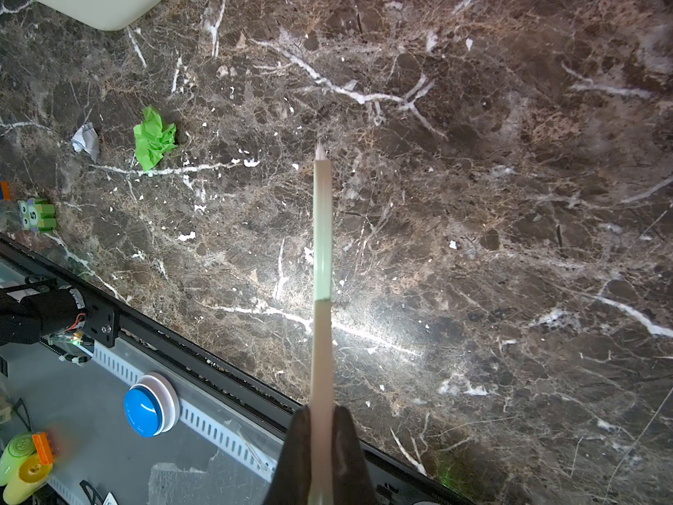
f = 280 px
Input: I want to know how far the spot at pixel [459, 80] is from the camera.
a) 2070 millimeters
b) 1030 millimeters
c) 255 millimeters
d) 513 millimeters
Output: c
Input: I want to know how far the spot at pixel [78, 100] is from the camera.
a) 406 millimeters
b) 213 millimeters
c) 111 millimeters
Output: a
Input: I want to know how far the spot at pixel [370, 163] is from the camera.
a) 146 millimeters
b) 286 millimeters
Output: b
Input: I want to know how far the spot at pixel [58, 291] is from the camera.
a) 256 millimeters
b) 1174 millimeters
c) 426 millimeters
d) 707 millimeters
Output: c
Input: I want to know how far the spot at pixel [435, 20] is from the camera.
a) 424 millimeters
b) 256 millimeters
Output: b
Input: I want to know how far the spot at pixel [363, 37] is from the camera.
a) 163 millimeters
b) 275 millimeters
Output: b
